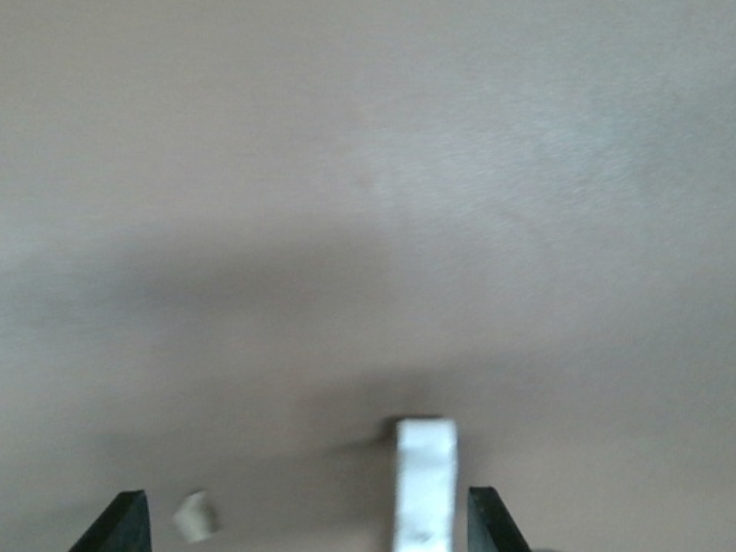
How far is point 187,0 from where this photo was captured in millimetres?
188

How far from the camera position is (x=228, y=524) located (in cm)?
20.5

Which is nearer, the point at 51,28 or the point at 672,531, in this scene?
the point at 51,28

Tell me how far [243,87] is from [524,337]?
13.4cm

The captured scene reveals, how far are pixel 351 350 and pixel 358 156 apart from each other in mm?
70

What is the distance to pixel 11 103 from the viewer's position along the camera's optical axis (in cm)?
18.9

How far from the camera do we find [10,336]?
0.196 meters

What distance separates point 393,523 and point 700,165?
0.171 m

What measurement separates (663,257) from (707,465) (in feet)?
0.268

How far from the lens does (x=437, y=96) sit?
19.2cm

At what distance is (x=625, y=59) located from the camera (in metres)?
0.192

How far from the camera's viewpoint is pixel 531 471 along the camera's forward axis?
205 millimetres

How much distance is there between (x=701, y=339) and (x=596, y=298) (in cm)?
4.2

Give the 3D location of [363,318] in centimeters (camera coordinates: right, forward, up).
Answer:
(-0.2, 19.8, -1.5)

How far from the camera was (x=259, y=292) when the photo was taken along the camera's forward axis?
0.197m

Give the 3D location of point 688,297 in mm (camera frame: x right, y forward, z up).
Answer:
(116, 200, -8)

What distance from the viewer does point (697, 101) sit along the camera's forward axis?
19.3cm

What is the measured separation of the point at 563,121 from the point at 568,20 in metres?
0.033

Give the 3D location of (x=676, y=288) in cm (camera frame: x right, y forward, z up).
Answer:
(11.1, 19.9, -0.5)
